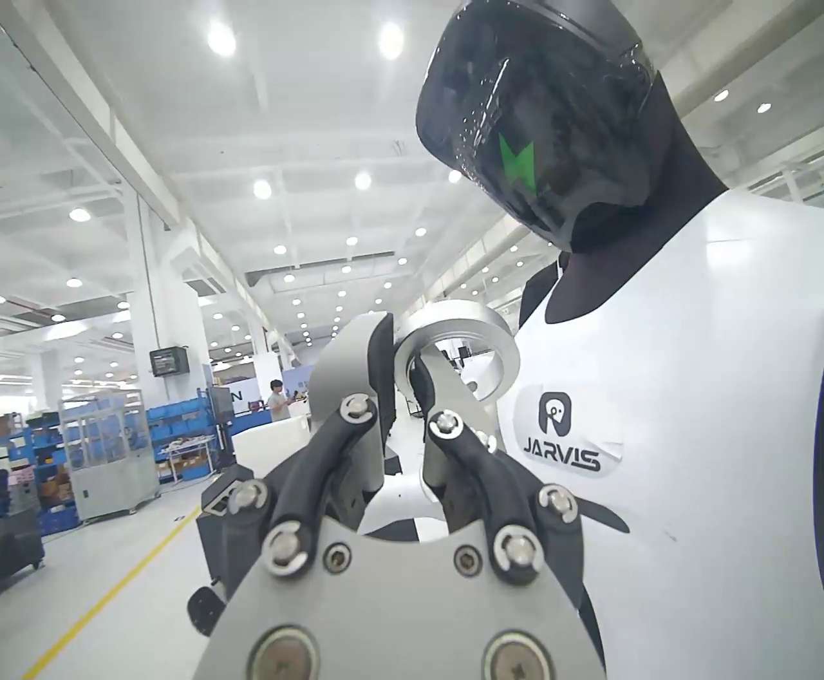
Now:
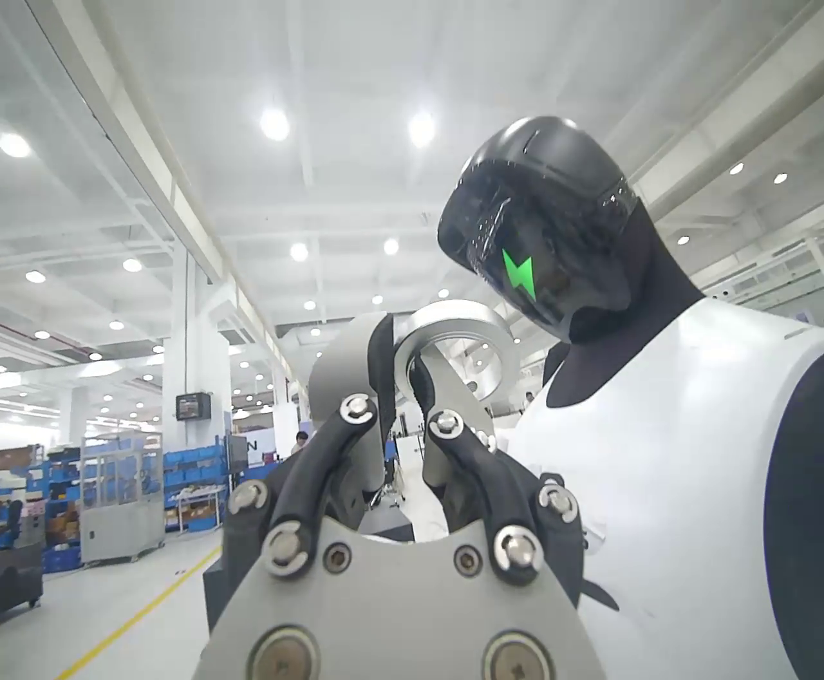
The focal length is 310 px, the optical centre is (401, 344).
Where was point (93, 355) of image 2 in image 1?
[55, 317]
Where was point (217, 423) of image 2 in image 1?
[196, 376]
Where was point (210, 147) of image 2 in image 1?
[149, 70]
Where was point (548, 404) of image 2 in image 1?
[547, 320]
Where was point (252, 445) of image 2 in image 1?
[237, 396]
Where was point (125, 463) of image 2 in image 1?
[107, 423]
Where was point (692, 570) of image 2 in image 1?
[722, 490]
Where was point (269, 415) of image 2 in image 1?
[250, 365]
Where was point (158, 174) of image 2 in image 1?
[94, 106]
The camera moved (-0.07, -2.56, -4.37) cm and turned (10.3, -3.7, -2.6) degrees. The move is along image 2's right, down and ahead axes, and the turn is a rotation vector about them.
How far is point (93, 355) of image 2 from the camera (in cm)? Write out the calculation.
Same point in image 1: (55, 317)
Lens distortion: too large to triangulate
Estimated depth: about 662.6 cm
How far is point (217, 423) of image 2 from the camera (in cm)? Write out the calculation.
Same point in image 1: (196, 376)
Lens distortion: small
With the camera's turn undone = (196, 376) rotated by (-10.3, 3.7, 2.6) degrees = (215, 423)
Parallax in x = 215 - 217 = -2 px, too small to triangulate
Estimated depth: about 621.5 cm
